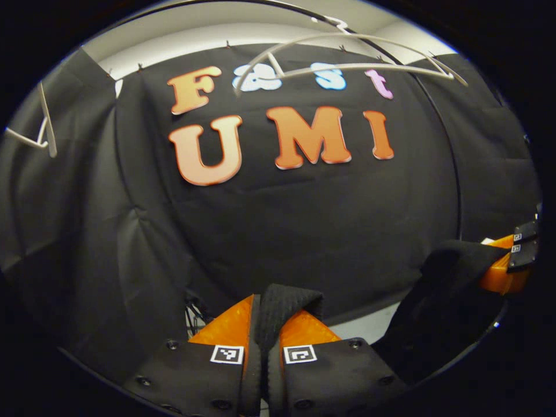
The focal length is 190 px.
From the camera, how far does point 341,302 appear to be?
0.954 metres

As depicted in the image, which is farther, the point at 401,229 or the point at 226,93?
the point at 401,229

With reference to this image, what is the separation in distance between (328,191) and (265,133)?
382 millimetres

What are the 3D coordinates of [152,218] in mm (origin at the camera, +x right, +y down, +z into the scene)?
(-569, 48, 701)

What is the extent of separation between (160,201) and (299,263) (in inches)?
29.00

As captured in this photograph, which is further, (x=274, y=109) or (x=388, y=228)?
(x=388, y=228)

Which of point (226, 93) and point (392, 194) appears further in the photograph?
point (392, 194)

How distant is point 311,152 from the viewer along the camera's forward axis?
737 mm

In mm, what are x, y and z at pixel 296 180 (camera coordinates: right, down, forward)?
(78, -131, 754)

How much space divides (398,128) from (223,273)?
1.217 meters

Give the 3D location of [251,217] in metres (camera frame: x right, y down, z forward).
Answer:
(-0.112, 0.043, 0.780)

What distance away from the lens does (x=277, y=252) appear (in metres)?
0.826

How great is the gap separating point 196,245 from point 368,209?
32.93 inches

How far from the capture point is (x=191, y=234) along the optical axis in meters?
0.790

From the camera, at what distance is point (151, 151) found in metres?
0.685

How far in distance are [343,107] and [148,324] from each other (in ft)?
4.538

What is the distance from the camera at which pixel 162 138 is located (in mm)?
670

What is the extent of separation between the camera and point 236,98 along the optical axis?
0.654 metres

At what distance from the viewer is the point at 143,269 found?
0.596 meters

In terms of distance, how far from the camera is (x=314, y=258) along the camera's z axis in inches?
33.61

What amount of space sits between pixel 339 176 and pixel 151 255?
3.019 feet
